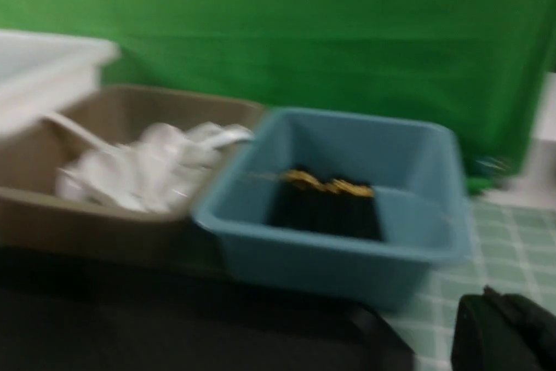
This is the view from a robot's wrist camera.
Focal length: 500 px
### I'm wondering whether the blue box @ (334,269) is less wide than 340 mm.
yes

### How much distance lies between the blue box @ (334,269) and the blue table @ (552,258), point to point (millimeters)?
267 mm

### Range to the blue table @ (552,258) (millimeters)?
530 mm

### Need depth of the blue box @ (334,269) from the camera. Measure in millimeters.
409 mm

